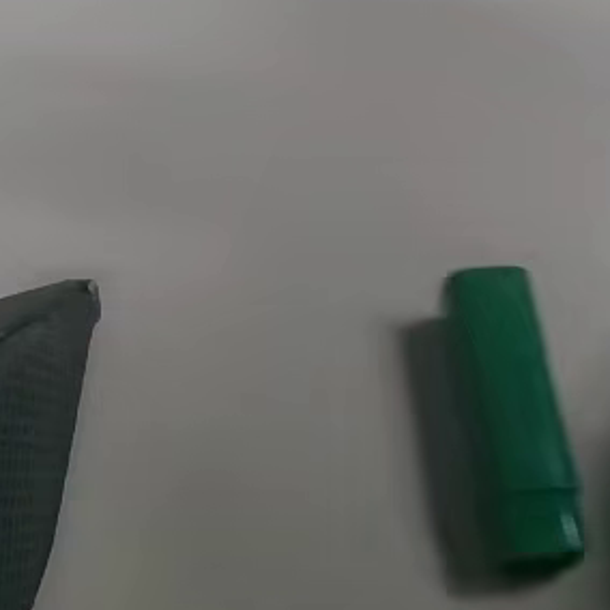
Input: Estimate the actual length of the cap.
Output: I make the cap about 34 mm.
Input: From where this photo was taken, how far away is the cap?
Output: Somewhere near 88 mm.
